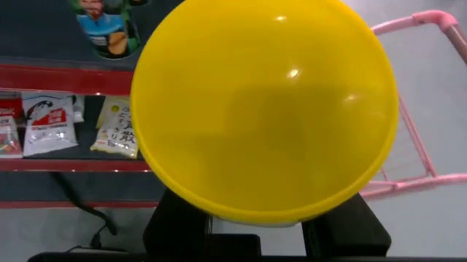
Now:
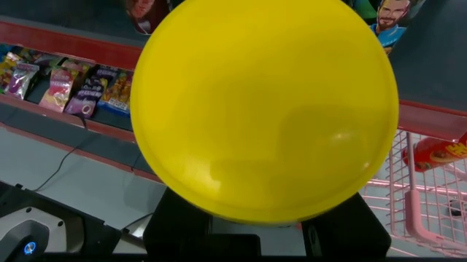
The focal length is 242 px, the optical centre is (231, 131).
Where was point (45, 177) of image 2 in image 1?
out of view
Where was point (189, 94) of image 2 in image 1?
out of view
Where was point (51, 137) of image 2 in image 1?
out of view
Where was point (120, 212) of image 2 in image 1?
out of view
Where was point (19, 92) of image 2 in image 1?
out of view
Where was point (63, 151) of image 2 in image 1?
out of view
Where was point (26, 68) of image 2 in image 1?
out of view
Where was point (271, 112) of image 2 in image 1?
out of view
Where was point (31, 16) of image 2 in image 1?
out of view
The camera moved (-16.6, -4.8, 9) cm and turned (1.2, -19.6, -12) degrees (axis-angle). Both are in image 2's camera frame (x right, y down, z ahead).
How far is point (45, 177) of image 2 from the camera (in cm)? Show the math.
Same point in image 1: out of view, so can't triangulate
Estimated depth ≈ 129.9 cm
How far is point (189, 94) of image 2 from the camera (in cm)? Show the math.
Same point in image 1: out of view, so can't triangulate
Estimated depth ≈ 7.2 cm
